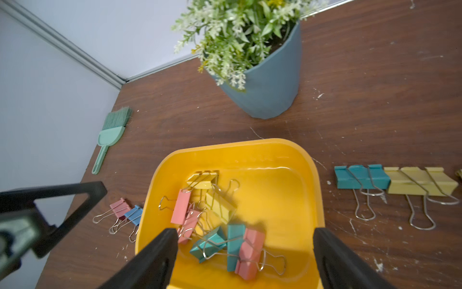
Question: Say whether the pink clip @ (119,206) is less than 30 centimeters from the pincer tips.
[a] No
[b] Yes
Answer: a

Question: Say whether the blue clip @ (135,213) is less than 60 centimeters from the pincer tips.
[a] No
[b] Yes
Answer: b

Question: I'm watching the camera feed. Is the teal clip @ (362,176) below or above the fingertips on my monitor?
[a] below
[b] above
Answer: b

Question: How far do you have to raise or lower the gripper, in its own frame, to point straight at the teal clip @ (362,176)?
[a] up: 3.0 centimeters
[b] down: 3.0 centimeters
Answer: b

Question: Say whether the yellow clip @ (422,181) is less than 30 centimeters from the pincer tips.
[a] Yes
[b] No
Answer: a

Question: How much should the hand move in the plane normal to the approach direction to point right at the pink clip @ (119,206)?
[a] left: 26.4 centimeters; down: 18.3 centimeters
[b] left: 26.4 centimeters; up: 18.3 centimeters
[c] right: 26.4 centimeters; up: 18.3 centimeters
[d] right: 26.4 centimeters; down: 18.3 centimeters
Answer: a

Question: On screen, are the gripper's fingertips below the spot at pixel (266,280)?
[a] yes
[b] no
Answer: b

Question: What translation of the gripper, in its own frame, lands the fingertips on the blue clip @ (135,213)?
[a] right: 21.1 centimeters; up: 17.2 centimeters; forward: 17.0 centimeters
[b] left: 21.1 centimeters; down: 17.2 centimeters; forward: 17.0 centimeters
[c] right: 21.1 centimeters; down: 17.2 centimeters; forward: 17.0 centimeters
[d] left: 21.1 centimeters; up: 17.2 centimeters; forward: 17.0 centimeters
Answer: b

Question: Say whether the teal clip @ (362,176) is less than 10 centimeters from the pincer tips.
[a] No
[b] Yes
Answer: a

